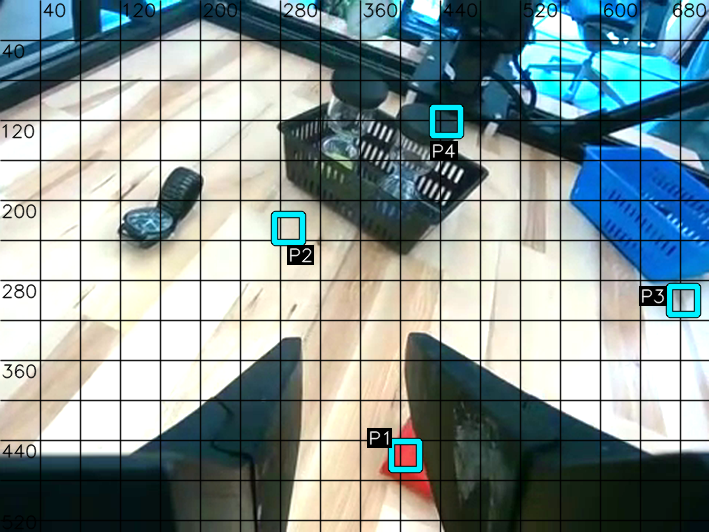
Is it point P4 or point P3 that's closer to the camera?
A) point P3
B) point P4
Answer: B
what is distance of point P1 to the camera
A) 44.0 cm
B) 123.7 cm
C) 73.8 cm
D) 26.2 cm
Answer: D
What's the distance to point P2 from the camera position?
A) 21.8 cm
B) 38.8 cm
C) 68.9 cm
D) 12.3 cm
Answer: B
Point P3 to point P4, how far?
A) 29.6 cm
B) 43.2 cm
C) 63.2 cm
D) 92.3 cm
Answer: A
